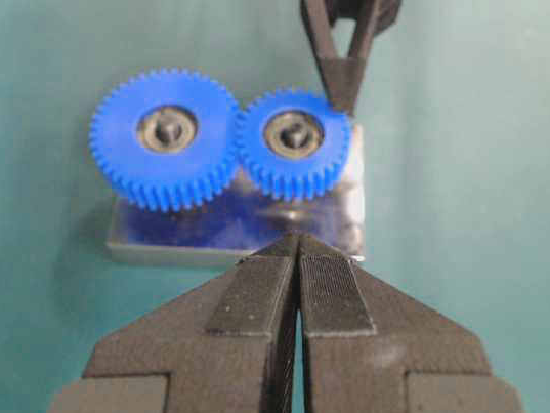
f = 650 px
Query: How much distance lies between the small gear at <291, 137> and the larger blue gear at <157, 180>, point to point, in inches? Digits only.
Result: 2.8
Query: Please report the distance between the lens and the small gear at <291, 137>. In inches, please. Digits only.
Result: 13.2
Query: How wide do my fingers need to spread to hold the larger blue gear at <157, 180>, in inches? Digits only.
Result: 2.9
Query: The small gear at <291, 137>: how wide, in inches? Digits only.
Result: 2.3
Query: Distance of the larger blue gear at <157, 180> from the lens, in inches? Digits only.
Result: 12.8
